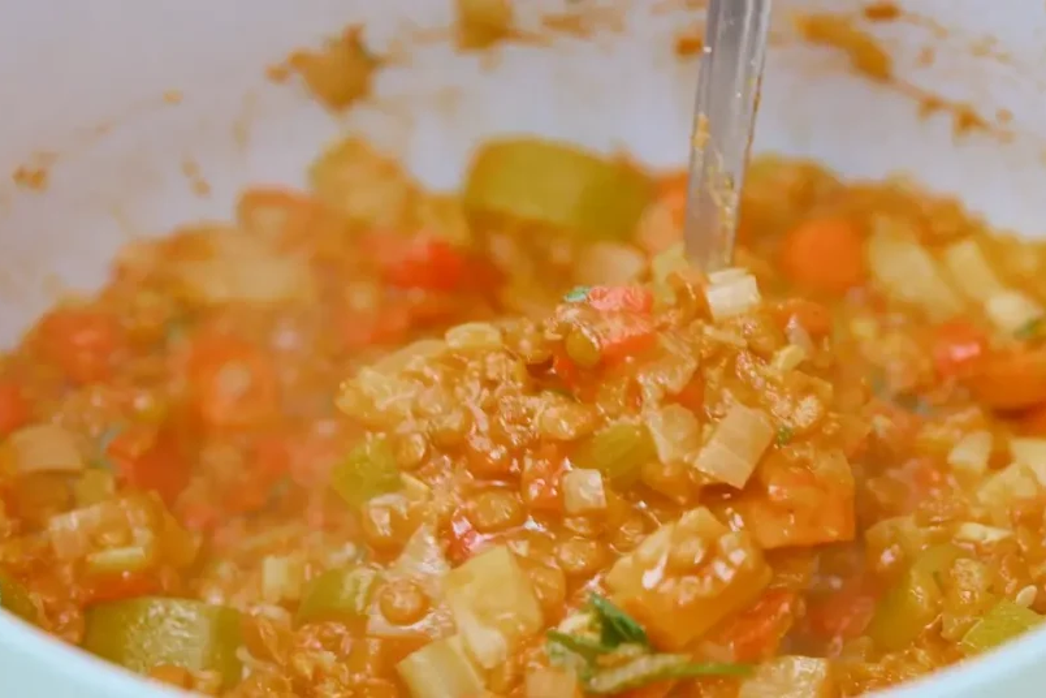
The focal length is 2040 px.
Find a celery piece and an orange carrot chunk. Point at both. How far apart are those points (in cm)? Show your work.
Celery piece: pixel (557, 189), depth ≈ 31.9 cm
Orange carrot chunk: pixel (825, 255), depth ≈ 31.3 cm
Gap in the image plane ≈ 4.2 cm
Depth gap = 31.9 - 31.3 = 0.6 cm
Total distance = √(gap in the image plane² + depth gap²) = √(4.2² + 0.6²) = 4.2 cm
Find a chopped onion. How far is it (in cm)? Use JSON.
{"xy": [1038, 470], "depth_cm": 28.5}
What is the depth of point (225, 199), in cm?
32.3
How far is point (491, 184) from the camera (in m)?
0.325
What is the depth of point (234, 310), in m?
0.313
